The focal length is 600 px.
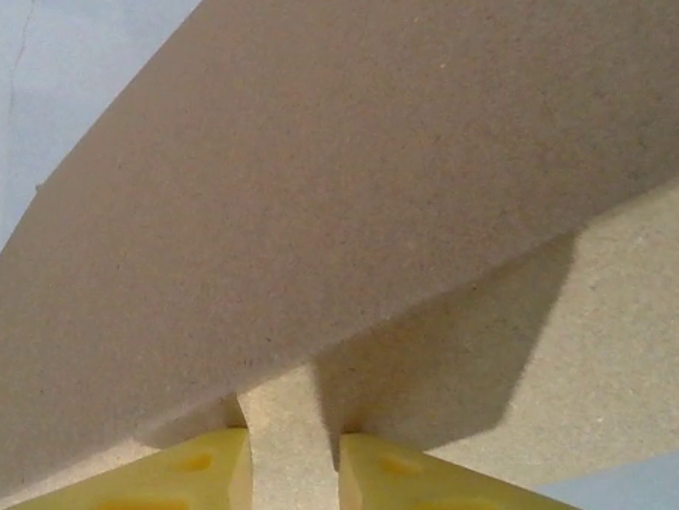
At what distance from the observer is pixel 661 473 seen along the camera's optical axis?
18.4 cm

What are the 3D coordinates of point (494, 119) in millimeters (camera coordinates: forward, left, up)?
(79, -20, 18)

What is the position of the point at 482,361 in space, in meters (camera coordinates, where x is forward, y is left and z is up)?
(0.080, -0.018, -0.014)

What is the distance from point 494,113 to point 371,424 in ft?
0.154

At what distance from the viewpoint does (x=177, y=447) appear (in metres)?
0.081

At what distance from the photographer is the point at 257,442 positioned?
9.1 centimetres

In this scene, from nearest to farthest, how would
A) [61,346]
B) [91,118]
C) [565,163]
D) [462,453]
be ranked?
[565,163]
[462,453]
[61,346]
[91,118]

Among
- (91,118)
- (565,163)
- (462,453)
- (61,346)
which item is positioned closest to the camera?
(565,163)

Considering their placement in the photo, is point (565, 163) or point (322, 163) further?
point (322, 163)

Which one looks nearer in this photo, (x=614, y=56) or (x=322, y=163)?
(x=614, y=56)

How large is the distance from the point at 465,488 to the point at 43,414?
0.268ft

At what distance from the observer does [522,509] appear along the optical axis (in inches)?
2.73

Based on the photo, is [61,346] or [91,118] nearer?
[61,346]

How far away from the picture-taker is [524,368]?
3.17 inches

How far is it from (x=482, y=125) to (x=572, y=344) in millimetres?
30

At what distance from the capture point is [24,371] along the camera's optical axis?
125 millimetres

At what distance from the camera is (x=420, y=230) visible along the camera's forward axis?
78 mm

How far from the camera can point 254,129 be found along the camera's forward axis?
0.116 m

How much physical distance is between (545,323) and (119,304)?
79 millimetres

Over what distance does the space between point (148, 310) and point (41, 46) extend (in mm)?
360

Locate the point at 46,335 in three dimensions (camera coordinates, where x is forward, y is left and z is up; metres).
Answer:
(0.128, 0.066, -0.018)

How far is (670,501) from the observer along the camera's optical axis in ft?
0.599

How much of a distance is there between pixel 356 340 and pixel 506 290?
0.019m
